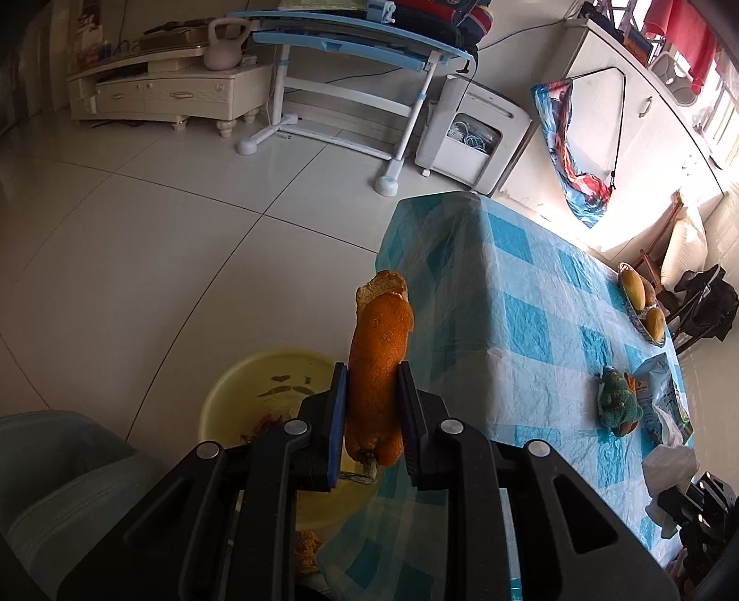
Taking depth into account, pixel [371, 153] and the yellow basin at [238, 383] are 111.1 cm apart.
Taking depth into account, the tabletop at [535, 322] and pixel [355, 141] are 125.2 cm apart.
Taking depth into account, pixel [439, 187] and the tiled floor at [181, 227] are 98.7 cm apart.
